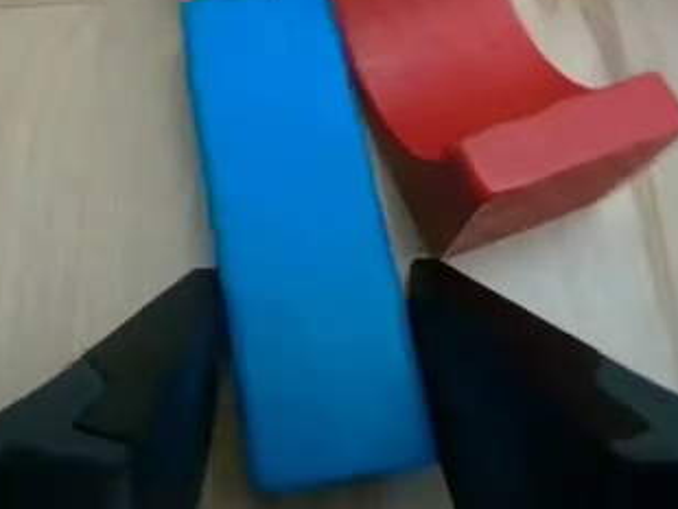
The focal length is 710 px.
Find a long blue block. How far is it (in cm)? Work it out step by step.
Position in the image: (337, 429)
Edge pixels: (218, 249), (383, 219)
Apparent size = √((383 − 218)² + (249 − 219)²) = 168 px
Real size ≈ 2.3 cm
Depth = focal length × real size / apparent size = 710 × 2.3 / 168 = 9.7 cm
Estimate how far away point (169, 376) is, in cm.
7.1
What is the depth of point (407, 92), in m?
0.12
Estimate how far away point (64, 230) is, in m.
0.12
